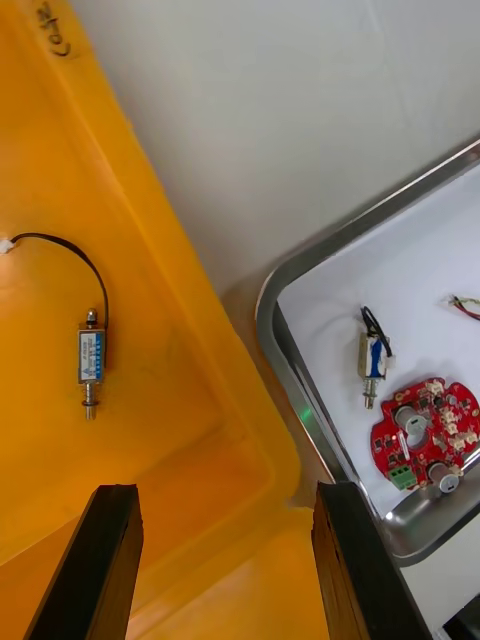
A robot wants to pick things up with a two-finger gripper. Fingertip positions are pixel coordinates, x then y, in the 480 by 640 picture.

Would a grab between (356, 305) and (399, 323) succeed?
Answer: No

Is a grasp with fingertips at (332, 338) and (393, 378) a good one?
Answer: Yes

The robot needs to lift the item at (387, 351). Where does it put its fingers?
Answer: [[341, 356], [389, 363]]

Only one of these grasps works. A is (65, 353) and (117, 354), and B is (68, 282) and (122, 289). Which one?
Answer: A

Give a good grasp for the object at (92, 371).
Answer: [[56, 371], [123, 371]]

